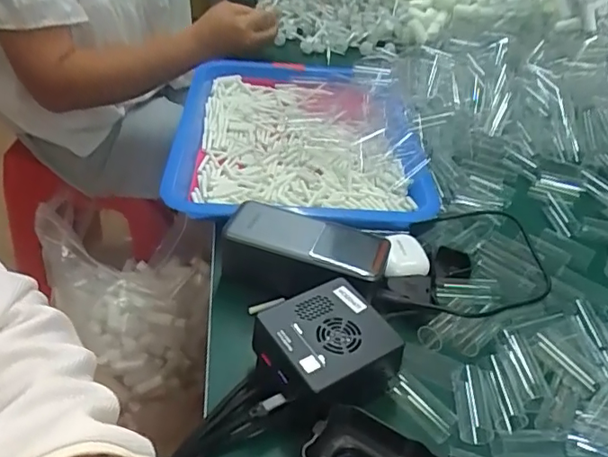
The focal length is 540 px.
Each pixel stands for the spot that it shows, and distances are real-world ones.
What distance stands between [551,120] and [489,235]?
0.766ft

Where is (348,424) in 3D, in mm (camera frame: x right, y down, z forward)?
(28, 124, 340)

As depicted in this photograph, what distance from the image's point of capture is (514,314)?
0.429 metres

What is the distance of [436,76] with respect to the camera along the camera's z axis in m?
0.721

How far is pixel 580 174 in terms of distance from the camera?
1.961 ft

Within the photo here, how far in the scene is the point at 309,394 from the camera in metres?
0.346

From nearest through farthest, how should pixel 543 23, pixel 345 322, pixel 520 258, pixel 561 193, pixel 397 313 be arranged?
pixel 345 322 < pixel 397 313 < pixel 520 258 < pixel 561 193 < pixel 543 23

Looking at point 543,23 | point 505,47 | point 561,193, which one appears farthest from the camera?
point 543,23

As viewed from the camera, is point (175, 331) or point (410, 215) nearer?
point (410, 215)

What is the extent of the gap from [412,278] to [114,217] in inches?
43.53

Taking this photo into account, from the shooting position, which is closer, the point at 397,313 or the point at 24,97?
the point at 397,313

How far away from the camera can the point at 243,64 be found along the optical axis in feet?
2.368

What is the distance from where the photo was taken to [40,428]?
23.6 centimetres

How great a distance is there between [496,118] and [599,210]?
155 mm

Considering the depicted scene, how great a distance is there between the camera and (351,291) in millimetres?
382

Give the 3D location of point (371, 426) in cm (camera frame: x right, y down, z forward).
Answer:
(4.2, 12.3, 33.4)

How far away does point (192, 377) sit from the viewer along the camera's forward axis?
0.870m

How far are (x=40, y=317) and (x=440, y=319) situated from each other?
27.9 cm

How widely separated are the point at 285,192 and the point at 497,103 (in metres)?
0.302

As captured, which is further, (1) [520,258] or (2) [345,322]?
(1) [520,258]

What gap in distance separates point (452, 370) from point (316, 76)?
43.7 cm

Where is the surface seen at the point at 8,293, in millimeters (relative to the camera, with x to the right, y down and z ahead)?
(-165, 36, 300)

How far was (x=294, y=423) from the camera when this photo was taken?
34.4 centimetres
